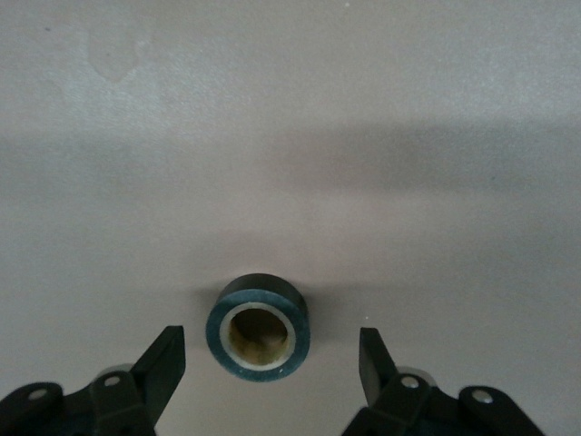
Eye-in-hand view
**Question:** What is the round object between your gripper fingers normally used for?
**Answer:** It looks like a roll of electrical tape, which is normally used to insulate and bind wires.

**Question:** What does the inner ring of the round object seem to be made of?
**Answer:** It seems to be made of cardboard.

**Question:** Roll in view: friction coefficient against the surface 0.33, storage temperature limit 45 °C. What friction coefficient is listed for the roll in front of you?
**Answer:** 0.33

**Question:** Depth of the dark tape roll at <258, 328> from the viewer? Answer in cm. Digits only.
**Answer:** 19.0

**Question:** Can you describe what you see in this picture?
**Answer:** A dark roll of tape with a bluish side sits on a plain greyish surface, with two black gripper fingers reaching in from the bottom corners.

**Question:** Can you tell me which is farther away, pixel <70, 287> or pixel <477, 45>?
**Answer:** pixel <70, 287>

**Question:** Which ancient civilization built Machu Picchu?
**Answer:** Machu Picchu was built by the Inca civilization.

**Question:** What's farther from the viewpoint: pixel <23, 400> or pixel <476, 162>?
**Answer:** pixel <476, 162>

